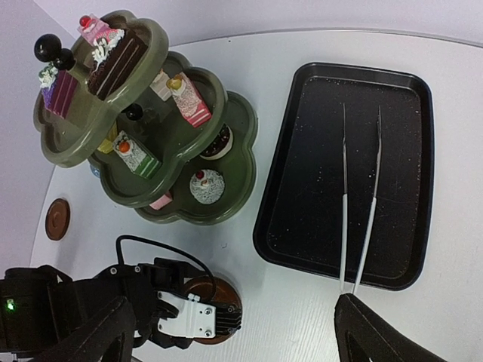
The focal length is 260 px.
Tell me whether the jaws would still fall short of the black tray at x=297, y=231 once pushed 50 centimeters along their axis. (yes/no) No.
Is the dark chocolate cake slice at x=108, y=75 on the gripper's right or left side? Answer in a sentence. The lateral correction needed for the dark chocolate cake slice at x=108, y=75 is to the left.
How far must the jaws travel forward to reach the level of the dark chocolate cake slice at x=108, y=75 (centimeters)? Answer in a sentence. Counting only the direction the gripper points, the dark chocolate cake slice at x=108, y=75 is ahead of the jaw tips by 16.4 centimeters.
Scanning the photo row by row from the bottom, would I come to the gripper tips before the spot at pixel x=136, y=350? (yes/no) No.
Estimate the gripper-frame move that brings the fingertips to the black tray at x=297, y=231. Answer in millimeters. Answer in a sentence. In the end effector's own frame, reaching the black tray at x=297, y=231 takes a move of 91 millimeters to the right, 136 millimeters down and 229 millimeters forward.
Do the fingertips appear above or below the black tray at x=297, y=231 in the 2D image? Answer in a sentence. The fingertips appear below the black tray at x=297, y=231 in the 2D image.
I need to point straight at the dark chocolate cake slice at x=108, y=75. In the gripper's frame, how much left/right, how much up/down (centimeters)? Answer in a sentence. In the gripper frame, pointing the fingers straight at the dark chocolate cake slice at x=108, y=75 calls for a shift of 11.3 centimeters to the left and 8.4 centimeters up.
